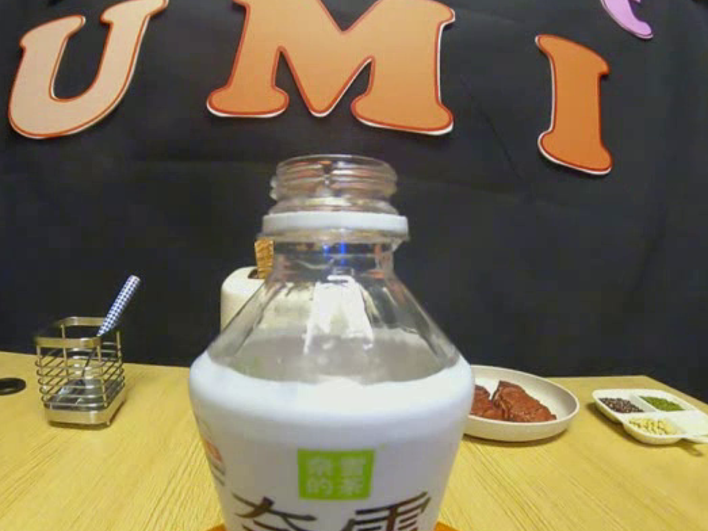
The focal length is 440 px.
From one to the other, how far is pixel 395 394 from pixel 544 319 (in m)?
0.647

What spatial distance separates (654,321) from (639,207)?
0.242 metres

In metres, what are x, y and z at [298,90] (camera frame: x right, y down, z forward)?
(-0.072, -0.283, 0.570)

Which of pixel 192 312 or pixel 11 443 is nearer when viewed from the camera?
pixel 11 443

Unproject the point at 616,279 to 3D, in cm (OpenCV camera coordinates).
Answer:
(45.0, 0.8, 67.0)

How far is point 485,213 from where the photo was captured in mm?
619

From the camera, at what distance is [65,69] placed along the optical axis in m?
0.539

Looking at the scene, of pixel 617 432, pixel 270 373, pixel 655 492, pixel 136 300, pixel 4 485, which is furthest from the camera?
pixel 136 300

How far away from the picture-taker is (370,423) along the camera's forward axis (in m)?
0.068

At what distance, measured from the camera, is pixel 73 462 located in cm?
26.2

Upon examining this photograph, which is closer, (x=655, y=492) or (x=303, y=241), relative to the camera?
(x=303, y=241)

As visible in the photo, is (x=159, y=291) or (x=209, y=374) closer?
(x=209, y=374)

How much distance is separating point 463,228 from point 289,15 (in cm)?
45.5

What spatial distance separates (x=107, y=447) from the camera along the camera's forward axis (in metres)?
0.296

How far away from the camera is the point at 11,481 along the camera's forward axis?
21.4cm

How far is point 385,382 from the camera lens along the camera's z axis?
7.3cm

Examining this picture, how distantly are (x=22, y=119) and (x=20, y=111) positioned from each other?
0.021 metres

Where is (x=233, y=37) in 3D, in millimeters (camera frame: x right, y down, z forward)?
(-167, -399, 561)

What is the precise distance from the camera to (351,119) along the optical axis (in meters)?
0.582

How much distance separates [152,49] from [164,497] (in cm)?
66.8

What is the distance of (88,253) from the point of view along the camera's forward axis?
1.817 feet

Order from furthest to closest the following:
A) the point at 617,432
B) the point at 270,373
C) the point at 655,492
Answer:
1. the point at 617,432
2. the point at 655,492
3. the point at 270,373

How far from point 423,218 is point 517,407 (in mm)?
311
